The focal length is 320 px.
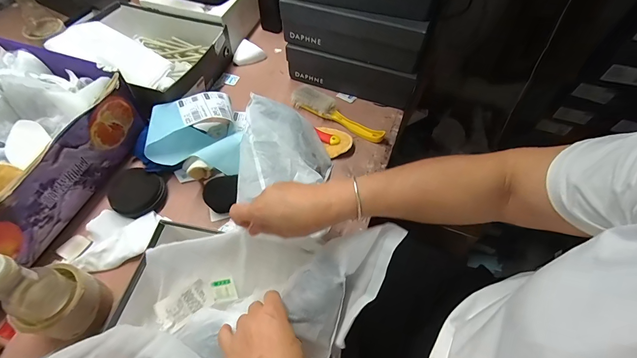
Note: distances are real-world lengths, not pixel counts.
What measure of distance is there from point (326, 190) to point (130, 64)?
570 millimetres

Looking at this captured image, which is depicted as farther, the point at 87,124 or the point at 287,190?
the point at 87,124

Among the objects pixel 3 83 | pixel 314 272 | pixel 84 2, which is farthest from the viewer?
pixel 84 2

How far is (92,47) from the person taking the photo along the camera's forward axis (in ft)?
2.223

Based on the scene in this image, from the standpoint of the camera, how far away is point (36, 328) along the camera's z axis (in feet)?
1.320

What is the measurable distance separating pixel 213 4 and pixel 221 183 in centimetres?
45.8

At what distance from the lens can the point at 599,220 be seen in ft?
0.819

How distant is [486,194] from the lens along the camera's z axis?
0.337 metres

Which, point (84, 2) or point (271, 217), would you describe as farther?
point (84, 2)

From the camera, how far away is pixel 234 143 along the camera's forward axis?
595mm

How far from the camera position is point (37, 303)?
0.399 metres

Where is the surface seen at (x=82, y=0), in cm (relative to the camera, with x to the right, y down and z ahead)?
(-61.2, -46.2, 81.9)

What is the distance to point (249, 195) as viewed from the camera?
52.6 cm

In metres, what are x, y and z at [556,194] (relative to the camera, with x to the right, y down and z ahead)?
(0.207, 0.014, 0.275)

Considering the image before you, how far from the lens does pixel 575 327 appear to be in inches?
8.16

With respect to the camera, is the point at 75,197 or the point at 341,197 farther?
the point at 75,197

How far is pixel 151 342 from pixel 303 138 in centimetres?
38.7

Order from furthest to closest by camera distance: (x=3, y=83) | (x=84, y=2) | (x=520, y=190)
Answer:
(x=84, y=2)
(x=3, y=83)
(x=520, y=190)

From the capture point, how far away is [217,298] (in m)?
0.454

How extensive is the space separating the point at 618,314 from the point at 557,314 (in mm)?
39

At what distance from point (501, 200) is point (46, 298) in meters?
0.561

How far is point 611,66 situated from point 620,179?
84.6cm

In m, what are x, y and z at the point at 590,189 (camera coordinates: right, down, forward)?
(0.214, 0.008, 0.248)
